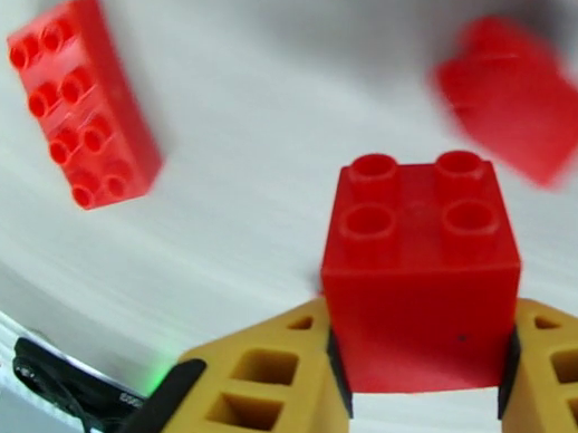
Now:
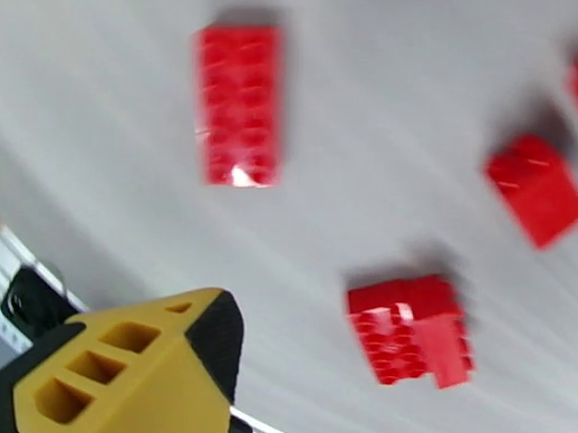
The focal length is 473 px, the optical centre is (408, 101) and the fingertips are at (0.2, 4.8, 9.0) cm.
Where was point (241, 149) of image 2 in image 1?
[90, 156]
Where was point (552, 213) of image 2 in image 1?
[547, 130]
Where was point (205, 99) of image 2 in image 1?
[33, 111]
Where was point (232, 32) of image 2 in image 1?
[32, 23]
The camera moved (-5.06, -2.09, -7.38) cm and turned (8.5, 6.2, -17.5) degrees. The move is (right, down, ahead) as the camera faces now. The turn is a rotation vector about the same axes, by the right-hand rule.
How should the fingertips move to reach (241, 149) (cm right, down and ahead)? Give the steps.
In image 1: (90, 156)
Lens distortion: too large to triangulate
Depth ≈ 17.9 cm
Right of the camera ≈ -6.7 cm
Down from the camera ≈ 1.9 cm
From the fingertips = (right, down, depth) - fingertips = (-6.7, 1.9, 17.9) - (0.2, 4.8, 9.0) = (-6.9, -2.9, 8.9) cm
Would the fingertips close on that exact spot? no
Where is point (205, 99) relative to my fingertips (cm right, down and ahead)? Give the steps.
In image 1: (33, 111)
Lens distortion: too large to triangulate
Depth ≈ 17.1 cm
Right of the camera ≈ -7.9 cm
Down from the camera ≈ -0.1 cm
From the fingertips = (right, down, depth) - fingertips = (-7.9, -0.1, 17.1) - (0.2, 4.8, 9.0) = (-8.1, -4.9, 8.1) cm
Would the fingertips close on that exact spot? no
